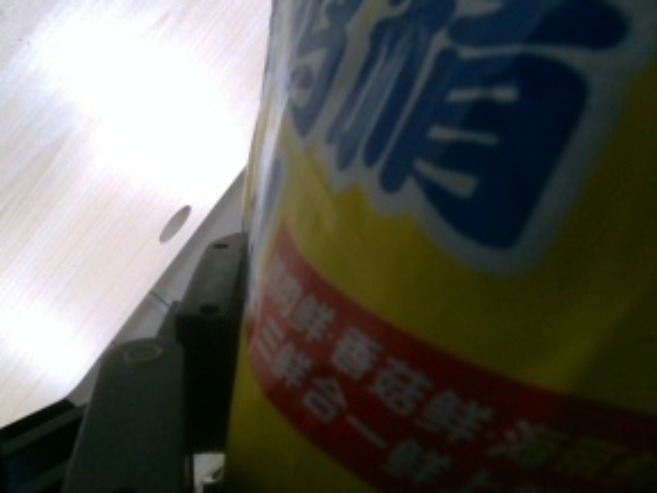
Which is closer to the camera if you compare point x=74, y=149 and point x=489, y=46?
point x=489, y=46
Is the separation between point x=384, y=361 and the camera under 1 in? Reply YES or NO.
NO
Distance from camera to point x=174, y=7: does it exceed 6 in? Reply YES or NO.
YES
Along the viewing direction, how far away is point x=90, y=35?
approximately 8.8 in
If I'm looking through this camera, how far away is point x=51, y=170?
approximately 9.7 in
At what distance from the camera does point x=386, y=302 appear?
approximately 2.1 in
